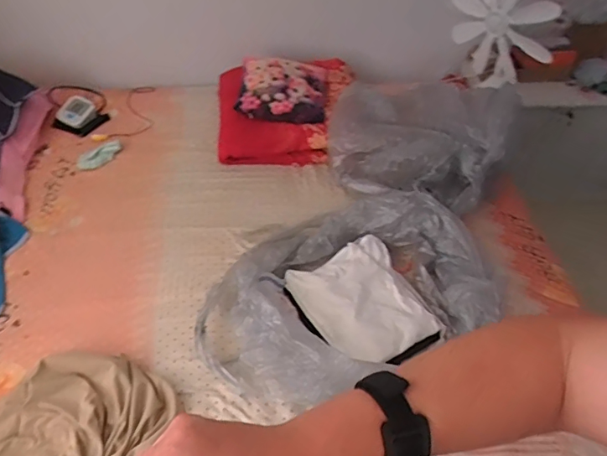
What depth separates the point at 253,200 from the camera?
151.4 cm

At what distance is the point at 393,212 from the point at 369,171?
0.753ft

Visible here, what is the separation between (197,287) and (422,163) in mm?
718

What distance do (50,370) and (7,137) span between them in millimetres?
816

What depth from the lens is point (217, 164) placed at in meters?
1.64

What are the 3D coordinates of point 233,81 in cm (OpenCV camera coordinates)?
(-23.4, -49.0, 163.3)

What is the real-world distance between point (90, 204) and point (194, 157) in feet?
1.22

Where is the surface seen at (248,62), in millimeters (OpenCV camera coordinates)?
(-186, -559, 1648)

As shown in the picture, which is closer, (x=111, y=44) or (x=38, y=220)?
(x=38, y=220)

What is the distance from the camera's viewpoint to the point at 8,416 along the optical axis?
107.5 centimetres

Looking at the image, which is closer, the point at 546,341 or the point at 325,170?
the point at 546,341

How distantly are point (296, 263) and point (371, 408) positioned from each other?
100.0cm

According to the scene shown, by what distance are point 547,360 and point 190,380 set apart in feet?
3.19

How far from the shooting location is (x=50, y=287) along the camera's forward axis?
1.34 m

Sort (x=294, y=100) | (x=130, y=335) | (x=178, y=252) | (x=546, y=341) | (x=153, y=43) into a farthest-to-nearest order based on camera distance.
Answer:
(x=153, y=43), (x=294, y=100), (x=178, y=252), (x=130, y=335), (x=546, y=341)

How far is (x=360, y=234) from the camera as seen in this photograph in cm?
139.1

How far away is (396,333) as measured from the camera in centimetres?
120.8

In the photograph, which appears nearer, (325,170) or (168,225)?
(168,225)

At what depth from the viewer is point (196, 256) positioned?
4.602 feet

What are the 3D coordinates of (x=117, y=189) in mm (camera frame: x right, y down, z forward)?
(-593, -125, 1558)

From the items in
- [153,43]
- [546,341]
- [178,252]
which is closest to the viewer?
[546,341]

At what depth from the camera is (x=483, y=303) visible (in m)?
1.12

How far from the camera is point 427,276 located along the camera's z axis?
1.31m
